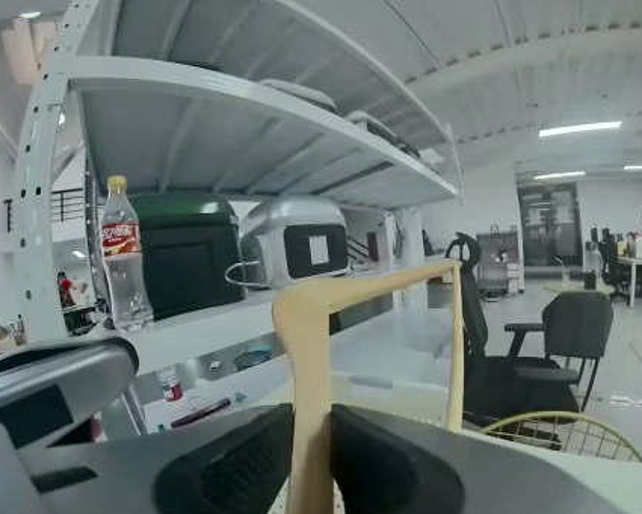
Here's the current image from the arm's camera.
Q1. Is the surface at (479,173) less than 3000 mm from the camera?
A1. no

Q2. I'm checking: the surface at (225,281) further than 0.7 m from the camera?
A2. no

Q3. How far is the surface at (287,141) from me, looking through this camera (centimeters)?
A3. 62.4 cm

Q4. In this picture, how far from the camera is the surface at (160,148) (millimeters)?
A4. 492 mm

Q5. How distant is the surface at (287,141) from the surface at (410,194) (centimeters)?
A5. 92.2 cm

